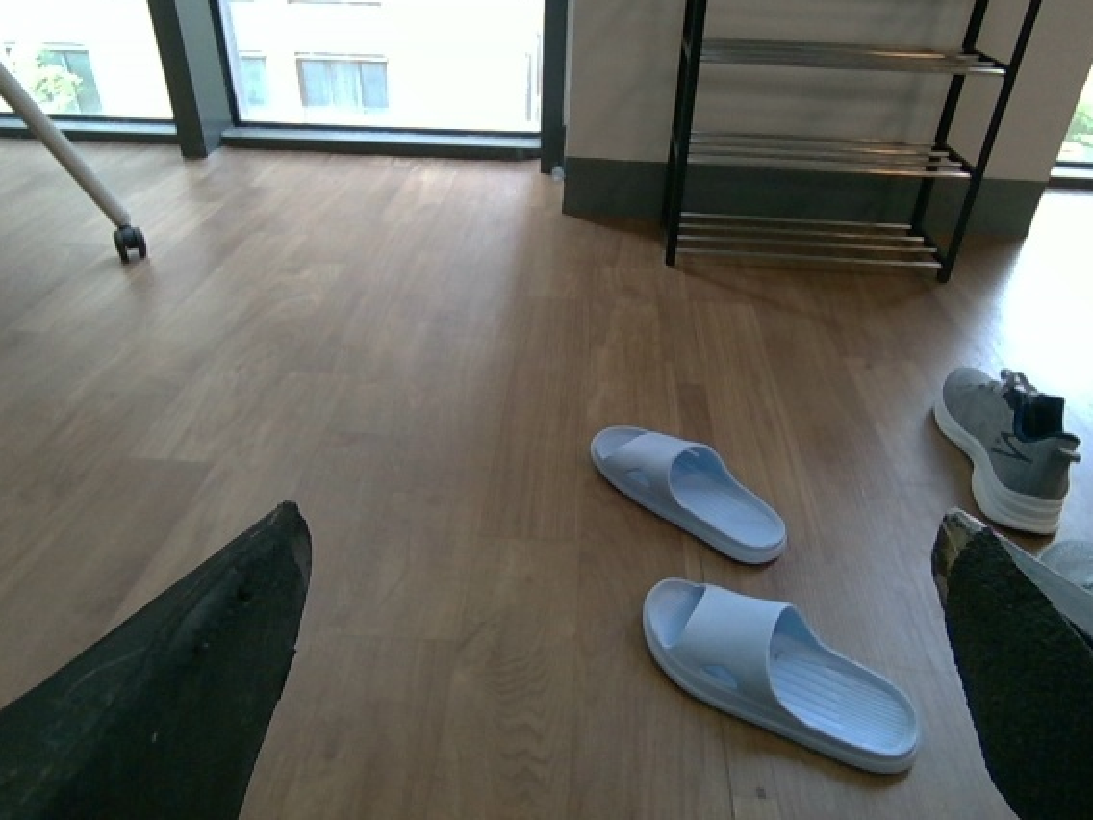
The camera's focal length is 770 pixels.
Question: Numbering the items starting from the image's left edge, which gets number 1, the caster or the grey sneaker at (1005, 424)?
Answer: the caster

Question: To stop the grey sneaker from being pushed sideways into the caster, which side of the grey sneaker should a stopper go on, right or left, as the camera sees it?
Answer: left

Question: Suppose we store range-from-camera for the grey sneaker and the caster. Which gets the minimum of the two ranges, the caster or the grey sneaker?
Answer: the grey sneaker

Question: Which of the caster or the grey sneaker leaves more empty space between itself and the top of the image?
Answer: the grey sneaker

